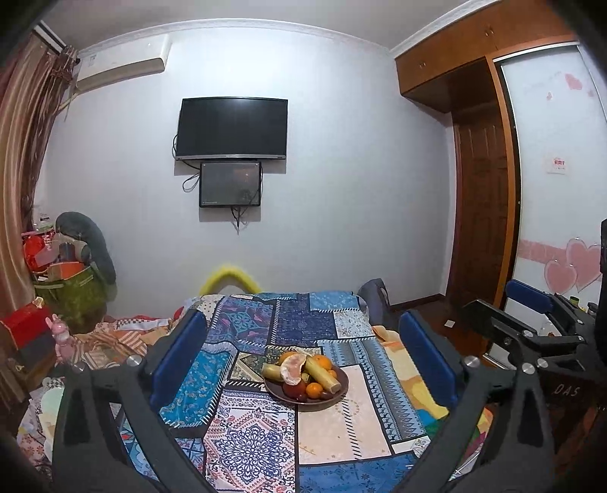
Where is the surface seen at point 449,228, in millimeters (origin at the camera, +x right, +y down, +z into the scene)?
(1509, -168, 2077)

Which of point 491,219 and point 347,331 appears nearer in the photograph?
point 347,331

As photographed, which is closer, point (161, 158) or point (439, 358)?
point (439, 358)

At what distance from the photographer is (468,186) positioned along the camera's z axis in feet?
5.90

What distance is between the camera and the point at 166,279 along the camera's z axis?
4.635 ft

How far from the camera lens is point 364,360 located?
1.874 feet

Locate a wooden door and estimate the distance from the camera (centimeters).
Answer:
[482, 212], 166.4 centimeters

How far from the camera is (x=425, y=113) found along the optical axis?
1.81 metres

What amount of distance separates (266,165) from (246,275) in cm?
77.0

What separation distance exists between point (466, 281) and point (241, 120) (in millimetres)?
2375

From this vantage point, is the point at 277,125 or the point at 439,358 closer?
the point at 439,358

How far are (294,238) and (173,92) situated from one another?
141.6cm

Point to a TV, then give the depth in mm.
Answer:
[232,129], 1326 mm

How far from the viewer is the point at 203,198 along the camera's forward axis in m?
1.35

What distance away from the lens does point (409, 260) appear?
6.535 ft

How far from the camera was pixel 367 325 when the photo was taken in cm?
75.0

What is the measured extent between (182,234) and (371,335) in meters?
1.30

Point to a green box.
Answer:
(76, 292)

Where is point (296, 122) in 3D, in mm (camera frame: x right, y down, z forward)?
(-57, -867, 1503)

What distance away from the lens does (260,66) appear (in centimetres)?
133.9

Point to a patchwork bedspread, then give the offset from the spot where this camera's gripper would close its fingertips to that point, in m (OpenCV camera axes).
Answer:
[250, 436], offset (-0.098, 0.322, 0.184)
